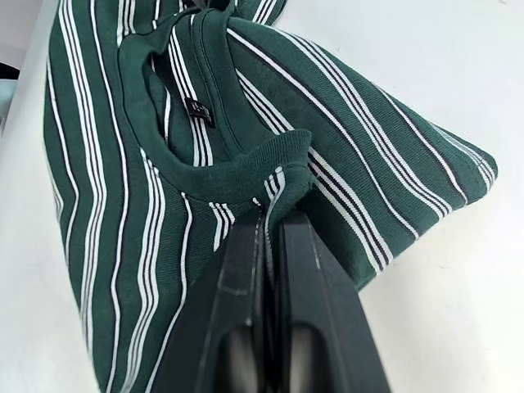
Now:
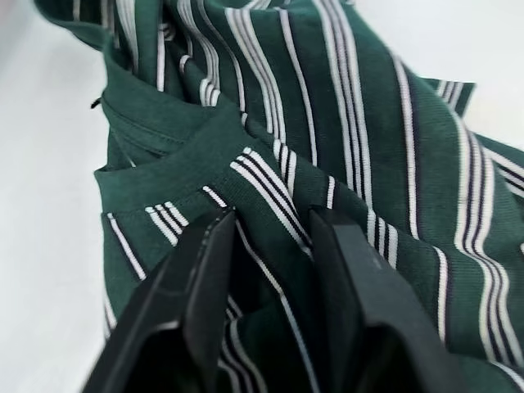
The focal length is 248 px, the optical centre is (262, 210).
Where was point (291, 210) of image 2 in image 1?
moved
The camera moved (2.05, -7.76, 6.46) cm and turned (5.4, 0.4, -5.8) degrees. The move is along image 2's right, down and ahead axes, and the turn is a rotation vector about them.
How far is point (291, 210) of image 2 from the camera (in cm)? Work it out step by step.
Match in image 1: it moved, so can't triangulate
Depth by eye ≈ 9.3 cm
